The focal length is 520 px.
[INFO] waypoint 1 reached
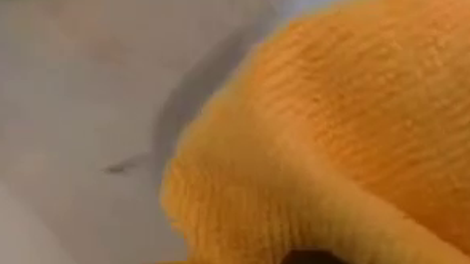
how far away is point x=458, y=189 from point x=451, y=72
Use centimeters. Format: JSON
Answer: {"value_cm": 2.3}
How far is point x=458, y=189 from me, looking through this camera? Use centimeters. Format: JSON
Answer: {"value_cm": 9.8}
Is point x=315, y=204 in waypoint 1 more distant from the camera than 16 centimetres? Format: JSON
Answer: {"value": false}
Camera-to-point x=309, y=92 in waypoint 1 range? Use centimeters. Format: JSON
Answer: {"value_cm": 10.3}
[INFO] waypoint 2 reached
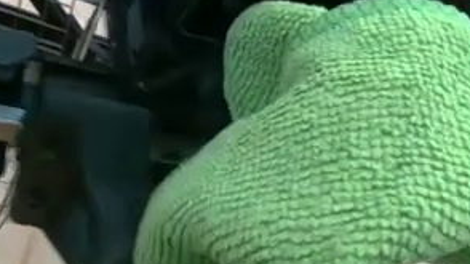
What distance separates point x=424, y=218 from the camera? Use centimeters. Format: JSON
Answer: {"value_cm": 7.5}
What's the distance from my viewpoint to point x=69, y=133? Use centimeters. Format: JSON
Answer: {"value_cm": 14.7}
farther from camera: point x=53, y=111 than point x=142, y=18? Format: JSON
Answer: {"value": false}
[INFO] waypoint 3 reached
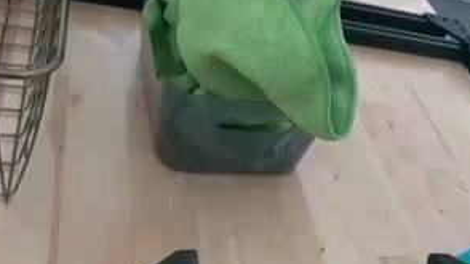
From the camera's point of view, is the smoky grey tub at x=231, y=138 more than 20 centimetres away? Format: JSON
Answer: {"value": true}
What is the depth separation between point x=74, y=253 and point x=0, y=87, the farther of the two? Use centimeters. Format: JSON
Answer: {"value_cm": 9.5}
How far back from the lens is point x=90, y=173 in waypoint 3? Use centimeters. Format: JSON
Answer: {"value_cm": 38.3}
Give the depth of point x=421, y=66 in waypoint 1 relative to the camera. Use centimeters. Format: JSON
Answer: {"value_cm": 9.8}
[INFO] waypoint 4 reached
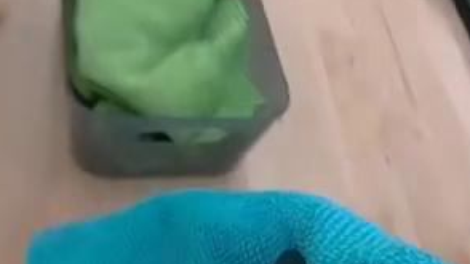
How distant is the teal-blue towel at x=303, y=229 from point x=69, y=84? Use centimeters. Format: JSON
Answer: {"value_cm": 25.9}
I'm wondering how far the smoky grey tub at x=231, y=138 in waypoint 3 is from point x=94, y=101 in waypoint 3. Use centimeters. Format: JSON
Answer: {"value_cm": 13.1}
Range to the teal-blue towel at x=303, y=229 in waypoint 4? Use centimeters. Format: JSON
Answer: {"value_cm": 10.1}
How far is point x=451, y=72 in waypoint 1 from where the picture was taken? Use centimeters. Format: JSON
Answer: {"value_cm": 9.6}
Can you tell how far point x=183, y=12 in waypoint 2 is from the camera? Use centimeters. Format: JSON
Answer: {"value_cm": 16.5}
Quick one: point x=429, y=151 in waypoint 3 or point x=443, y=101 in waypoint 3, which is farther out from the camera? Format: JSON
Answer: {"value": "point x=443, y=101 in waypoint 3"}
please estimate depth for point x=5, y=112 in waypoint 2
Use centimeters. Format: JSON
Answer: {"value_cm": 15.2}
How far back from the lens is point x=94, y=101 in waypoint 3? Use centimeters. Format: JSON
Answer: {"value_cm": 44.2}
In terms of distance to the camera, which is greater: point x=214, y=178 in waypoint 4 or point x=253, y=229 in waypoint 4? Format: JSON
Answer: {"value": "point x=214, y=178 in waypoint 4"}
